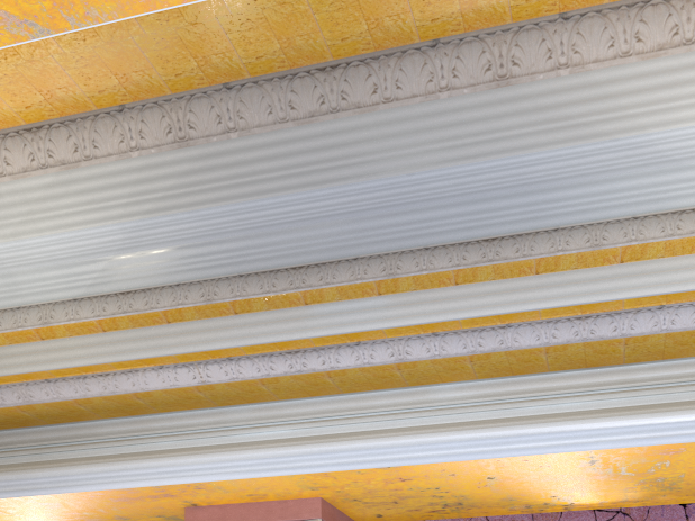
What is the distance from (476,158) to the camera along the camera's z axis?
16.9ft

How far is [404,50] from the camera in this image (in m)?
5.14

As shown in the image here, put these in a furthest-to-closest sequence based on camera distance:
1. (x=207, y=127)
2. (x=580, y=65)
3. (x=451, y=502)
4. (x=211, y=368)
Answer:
(x=451, y=502) → (x=211, y=368) → (x=207, y=127) → (x=580, y=65)

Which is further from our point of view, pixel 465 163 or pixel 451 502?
pixel 451 502

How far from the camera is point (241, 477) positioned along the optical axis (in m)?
6.08

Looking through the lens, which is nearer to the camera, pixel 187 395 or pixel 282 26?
pixel 282 26

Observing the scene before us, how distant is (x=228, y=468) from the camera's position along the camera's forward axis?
6.09 m

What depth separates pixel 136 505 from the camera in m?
6.78

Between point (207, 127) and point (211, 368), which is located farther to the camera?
point (211, 368)

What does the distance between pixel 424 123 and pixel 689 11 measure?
127 cm

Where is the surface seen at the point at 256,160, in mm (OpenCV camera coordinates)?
(-479, -500, 5390)

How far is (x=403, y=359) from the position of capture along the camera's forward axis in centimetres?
578

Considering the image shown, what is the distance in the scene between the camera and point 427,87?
5145 millimetres

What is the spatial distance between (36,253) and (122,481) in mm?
1545

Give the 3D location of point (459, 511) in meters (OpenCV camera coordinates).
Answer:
(0.86, 1.85, 7.11)

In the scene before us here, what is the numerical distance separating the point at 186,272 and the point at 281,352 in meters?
0.73

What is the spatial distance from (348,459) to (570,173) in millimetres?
2081

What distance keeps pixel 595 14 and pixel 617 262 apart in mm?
1210

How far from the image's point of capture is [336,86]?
5.24 meters

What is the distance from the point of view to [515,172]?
523 centimetres

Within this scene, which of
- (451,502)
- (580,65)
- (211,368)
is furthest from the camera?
(451,502)

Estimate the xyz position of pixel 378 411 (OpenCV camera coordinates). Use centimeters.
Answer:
(20, 94, 616)

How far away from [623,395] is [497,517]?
198 centimetres
